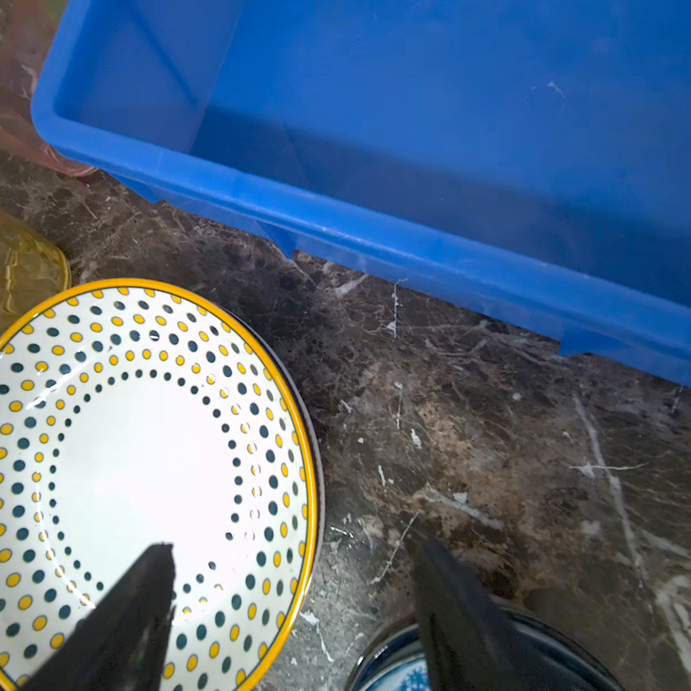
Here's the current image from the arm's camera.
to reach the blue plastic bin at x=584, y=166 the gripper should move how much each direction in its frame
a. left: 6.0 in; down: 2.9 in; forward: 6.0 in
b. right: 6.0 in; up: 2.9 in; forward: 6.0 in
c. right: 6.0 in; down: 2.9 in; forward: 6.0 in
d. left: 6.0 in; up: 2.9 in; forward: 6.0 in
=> b. right: 6.0 in; up: 2.9 in; forward: 6.0 in
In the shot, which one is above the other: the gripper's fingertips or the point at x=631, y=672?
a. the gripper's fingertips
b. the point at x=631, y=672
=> a. the gripper's fingertips
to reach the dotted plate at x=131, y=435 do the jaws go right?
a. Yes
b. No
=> b. No
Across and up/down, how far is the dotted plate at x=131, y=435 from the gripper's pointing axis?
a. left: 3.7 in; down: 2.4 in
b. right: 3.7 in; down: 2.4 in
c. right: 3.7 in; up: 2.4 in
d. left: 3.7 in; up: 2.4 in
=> a. left: 3.7 in; down: 2.4 in
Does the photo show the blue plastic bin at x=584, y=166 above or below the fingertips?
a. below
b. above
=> b. above
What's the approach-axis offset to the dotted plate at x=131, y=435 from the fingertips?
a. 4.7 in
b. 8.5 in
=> a. 4.7 in
